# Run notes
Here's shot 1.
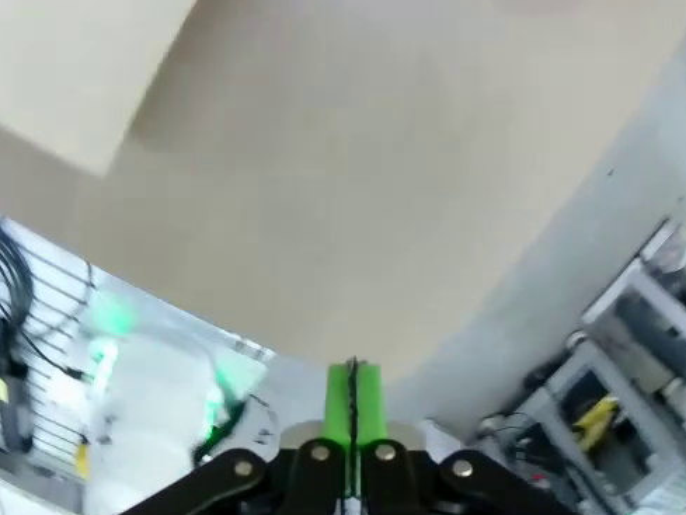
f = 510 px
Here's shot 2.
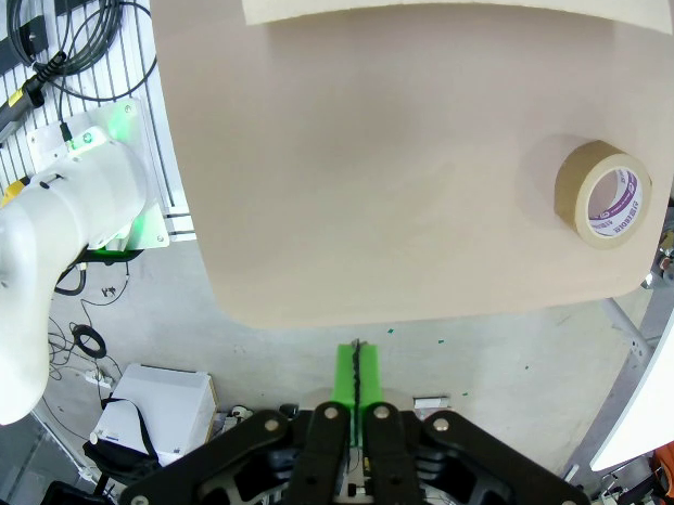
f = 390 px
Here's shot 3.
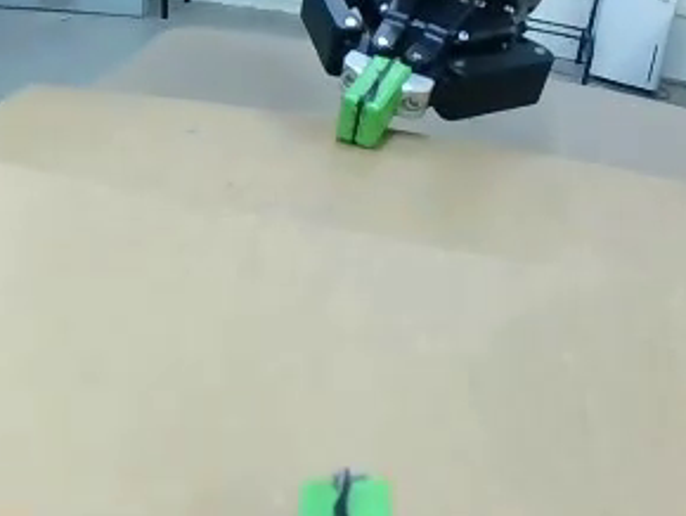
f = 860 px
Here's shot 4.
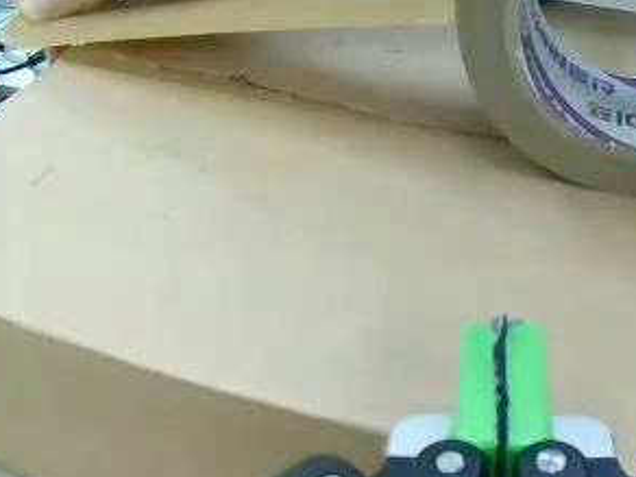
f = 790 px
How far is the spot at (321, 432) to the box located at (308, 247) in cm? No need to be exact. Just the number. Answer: 6
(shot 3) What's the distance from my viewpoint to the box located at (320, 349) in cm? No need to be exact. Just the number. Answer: 22
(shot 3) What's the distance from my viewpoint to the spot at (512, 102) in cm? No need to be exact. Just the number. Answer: 38
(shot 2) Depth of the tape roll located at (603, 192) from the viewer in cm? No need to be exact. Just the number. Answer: 38
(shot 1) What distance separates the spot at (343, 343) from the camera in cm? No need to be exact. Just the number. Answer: 46
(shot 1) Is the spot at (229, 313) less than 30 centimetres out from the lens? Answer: no
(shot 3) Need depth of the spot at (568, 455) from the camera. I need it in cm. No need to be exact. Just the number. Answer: 20
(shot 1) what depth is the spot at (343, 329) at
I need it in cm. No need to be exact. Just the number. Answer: 45
